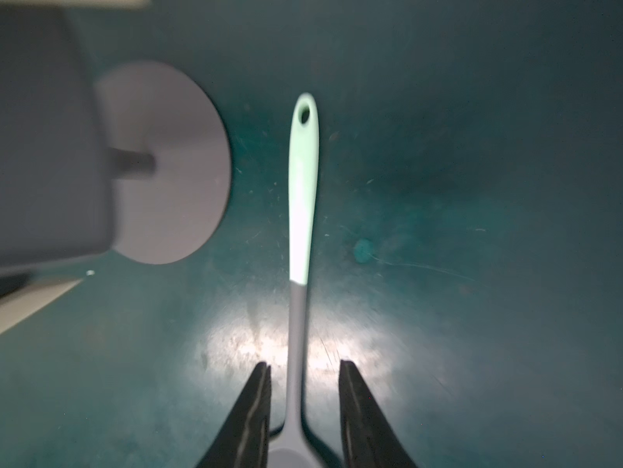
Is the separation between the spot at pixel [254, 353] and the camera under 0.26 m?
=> yes
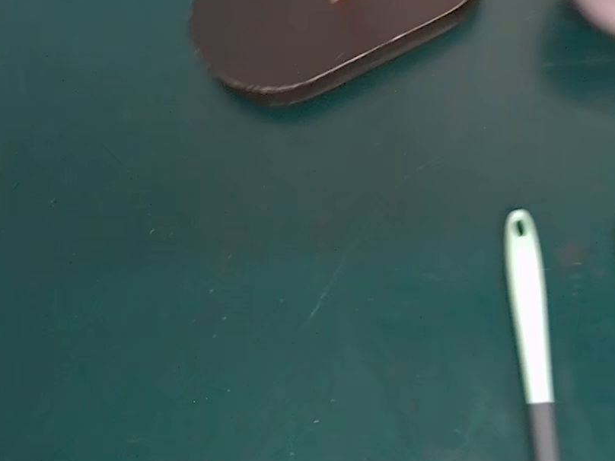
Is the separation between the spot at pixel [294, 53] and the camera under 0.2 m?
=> no
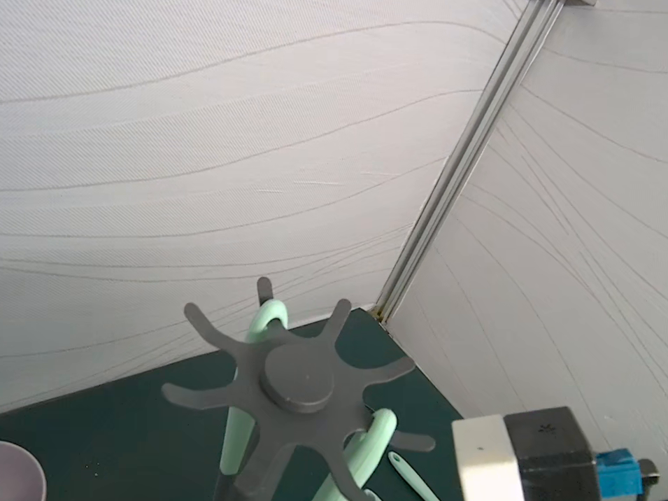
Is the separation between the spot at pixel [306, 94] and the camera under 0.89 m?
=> yes
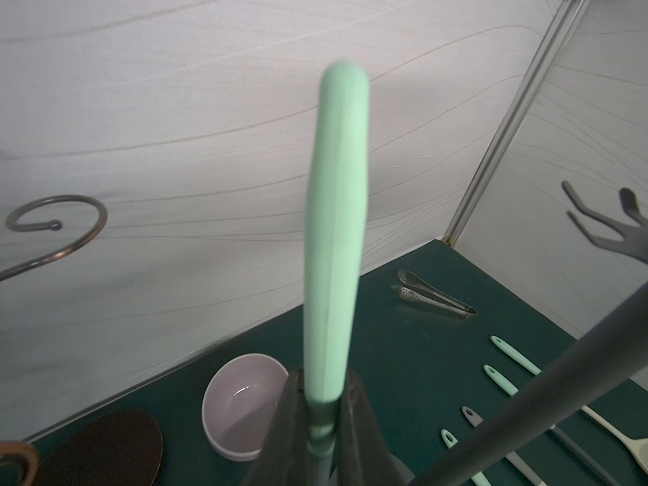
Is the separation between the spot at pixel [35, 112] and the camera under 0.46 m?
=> yes
